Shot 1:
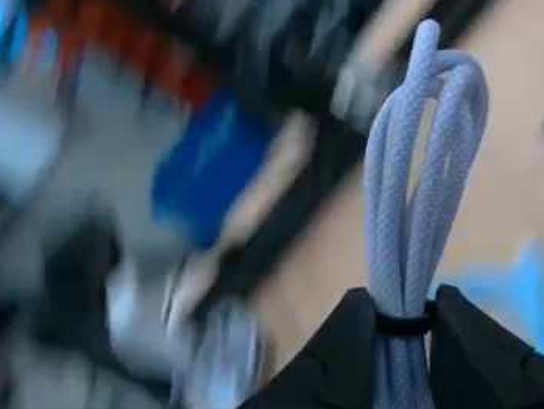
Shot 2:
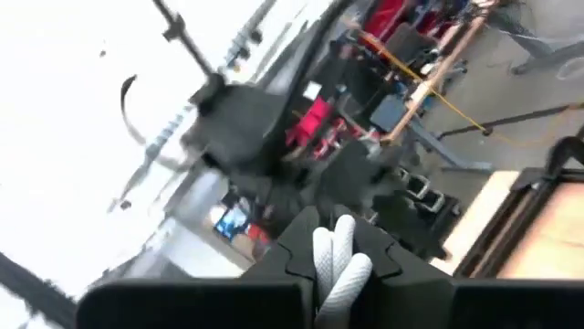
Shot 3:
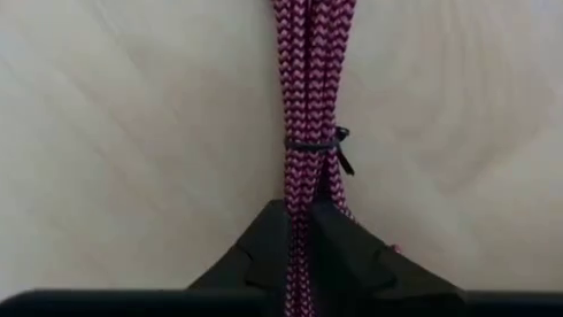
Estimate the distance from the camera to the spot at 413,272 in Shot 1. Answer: Approximately 9.5 cm.
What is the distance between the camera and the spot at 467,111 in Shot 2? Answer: Approximately 297.4 cm.
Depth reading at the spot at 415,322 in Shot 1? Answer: Approximately 9.4 cm.
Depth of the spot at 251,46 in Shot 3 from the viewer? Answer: Approximately 8.1 cm.
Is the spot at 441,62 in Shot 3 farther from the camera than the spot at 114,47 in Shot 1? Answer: No.
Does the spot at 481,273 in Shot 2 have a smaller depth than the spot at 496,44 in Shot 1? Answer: No.
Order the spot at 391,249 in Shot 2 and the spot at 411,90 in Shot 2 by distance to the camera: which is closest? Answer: The spot at 391,249 in Shot 2.
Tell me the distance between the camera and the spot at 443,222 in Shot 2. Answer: Approximately 208.9 cm.
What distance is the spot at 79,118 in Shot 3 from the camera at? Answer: Approximately 7.7 cm.
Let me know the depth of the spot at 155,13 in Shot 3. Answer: Approximately 7.6 cm.
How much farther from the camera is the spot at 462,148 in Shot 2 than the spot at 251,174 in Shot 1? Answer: 36.5 cm.
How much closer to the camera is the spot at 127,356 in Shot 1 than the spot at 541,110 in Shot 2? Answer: 155.1 cm.
